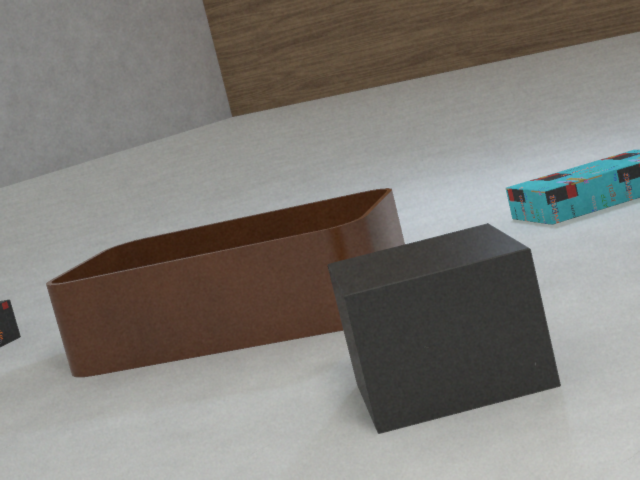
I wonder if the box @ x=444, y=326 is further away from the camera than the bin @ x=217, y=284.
No
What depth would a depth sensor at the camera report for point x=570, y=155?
Approx. 178.4 cm
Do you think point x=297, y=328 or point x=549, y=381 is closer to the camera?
Point x=549, y=381
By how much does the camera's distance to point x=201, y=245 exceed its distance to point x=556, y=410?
Approx. 54.7 cm
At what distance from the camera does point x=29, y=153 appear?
Approx. 459.5 cm
